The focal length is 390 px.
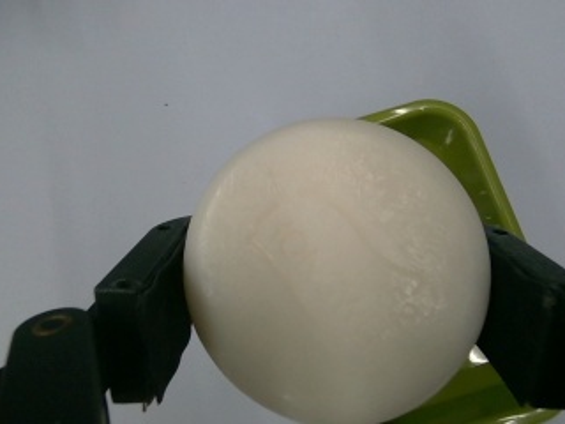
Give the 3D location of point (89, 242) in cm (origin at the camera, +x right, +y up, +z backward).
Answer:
(-9.8, -1.6, -19.5)

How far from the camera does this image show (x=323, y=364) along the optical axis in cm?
7.1

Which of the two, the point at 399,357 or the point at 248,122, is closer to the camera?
the point at 399,357

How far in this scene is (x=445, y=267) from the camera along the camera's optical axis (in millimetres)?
72

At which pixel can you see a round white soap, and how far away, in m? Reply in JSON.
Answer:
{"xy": [336, 265], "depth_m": 0.072}

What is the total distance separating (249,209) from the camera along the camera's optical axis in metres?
0.08

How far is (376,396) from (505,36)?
0.21 m

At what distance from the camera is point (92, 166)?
0.669 feet

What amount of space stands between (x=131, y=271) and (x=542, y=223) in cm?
18.6

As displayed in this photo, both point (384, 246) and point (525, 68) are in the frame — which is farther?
point (525, 68)

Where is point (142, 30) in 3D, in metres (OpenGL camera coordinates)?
(-0.081, 0.104, -0.221)

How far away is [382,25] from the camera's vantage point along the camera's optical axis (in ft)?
0.69

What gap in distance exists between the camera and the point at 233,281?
0.07 metres

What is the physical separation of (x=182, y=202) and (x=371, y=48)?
13.0cm

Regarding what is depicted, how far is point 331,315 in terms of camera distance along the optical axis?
0.234 feet

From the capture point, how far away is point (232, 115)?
0.20m

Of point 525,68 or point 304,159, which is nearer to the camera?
point 304,159
